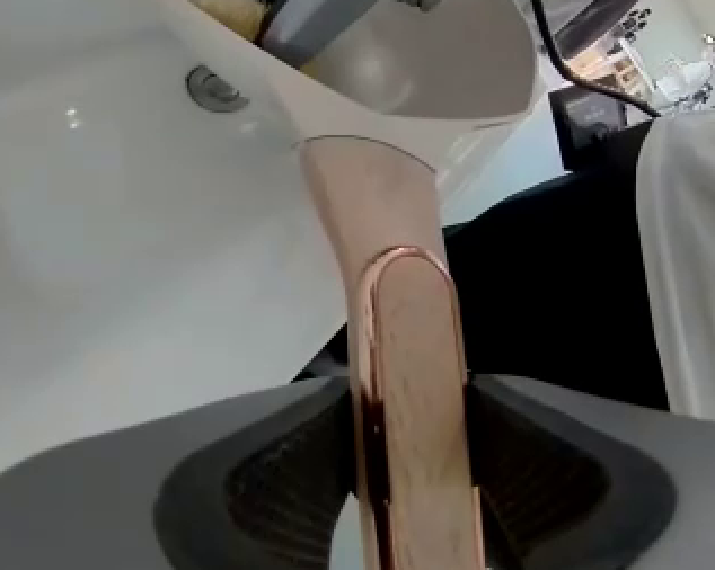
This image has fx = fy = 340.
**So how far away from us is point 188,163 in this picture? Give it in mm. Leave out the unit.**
263

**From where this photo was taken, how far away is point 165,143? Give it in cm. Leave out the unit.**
25.8

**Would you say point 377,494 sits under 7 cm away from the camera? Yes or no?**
no

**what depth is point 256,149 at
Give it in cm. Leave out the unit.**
28.9

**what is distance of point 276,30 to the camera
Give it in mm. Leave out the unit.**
124

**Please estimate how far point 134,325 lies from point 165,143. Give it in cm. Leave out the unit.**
14.9

